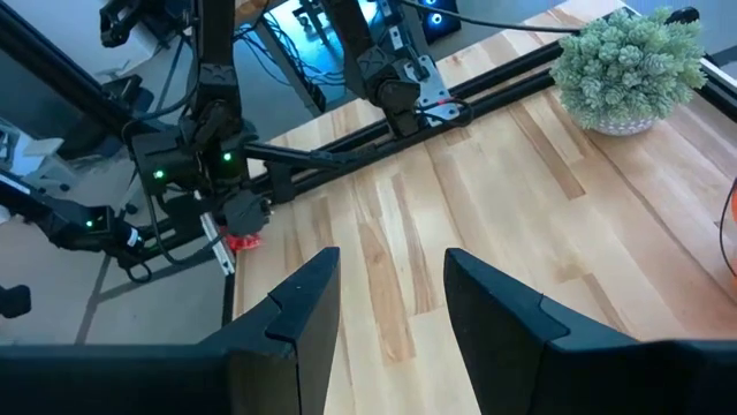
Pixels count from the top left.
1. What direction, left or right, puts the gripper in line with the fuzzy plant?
right
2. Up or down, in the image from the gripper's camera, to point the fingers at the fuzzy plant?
up
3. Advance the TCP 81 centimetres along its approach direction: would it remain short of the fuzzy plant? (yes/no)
no
